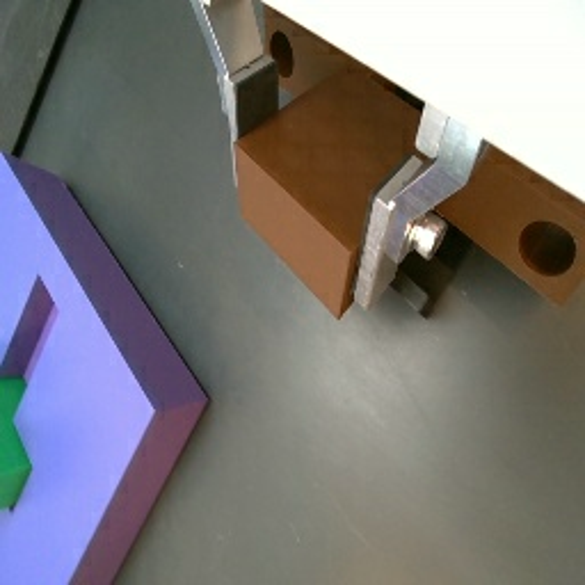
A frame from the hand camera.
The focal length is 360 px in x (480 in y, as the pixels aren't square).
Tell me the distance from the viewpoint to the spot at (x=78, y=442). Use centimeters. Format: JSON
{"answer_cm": 22.6}
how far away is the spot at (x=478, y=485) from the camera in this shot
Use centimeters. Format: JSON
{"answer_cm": 17.8}
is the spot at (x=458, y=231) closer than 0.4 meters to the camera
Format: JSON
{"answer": true}
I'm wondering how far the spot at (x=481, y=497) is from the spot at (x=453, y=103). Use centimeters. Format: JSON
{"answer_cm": 16.3}
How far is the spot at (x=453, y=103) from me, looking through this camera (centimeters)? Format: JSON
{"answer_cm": 6.9}
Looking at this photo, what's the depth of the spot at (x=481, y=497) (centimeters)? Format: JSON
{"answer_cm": 17.7}
